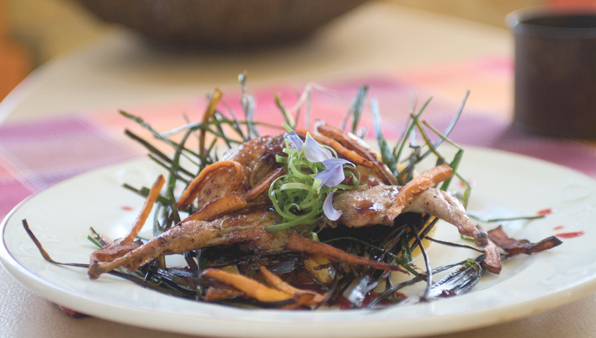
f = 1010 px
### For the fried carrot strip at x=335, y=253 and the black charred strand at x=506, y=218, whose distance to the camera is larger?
the black charred strand

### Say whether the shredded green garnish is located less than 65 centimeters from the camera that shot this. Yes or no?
yes

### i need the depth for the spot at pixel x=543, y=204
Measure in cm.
approx. 50.6 centimeters

